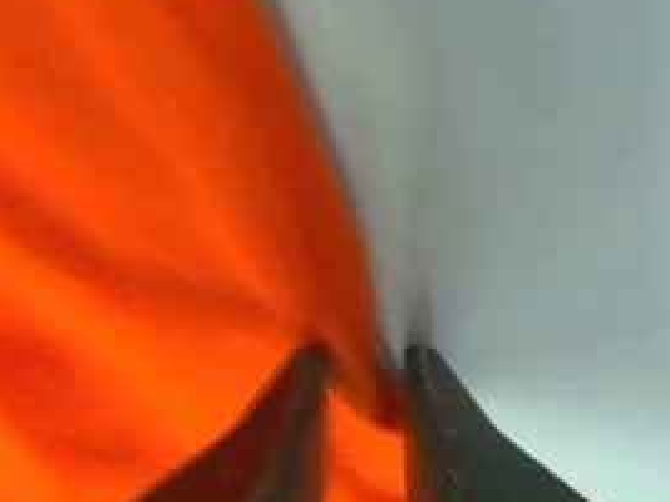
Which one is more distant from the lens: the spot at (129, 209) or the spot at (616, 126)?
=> The spot at (129, 209).
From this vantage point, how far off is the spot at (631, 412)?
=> Approximately 140 millimeters.
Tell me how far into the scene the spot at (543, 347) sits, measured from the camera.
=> Approximately 137 millimeters.
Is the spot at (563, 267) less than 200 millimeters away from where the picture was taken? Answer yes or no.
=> Yes.
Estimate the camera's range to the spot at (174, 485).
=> Approximately 114 millimeters.
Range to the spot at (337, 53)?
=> Approximately 120 millimeters.
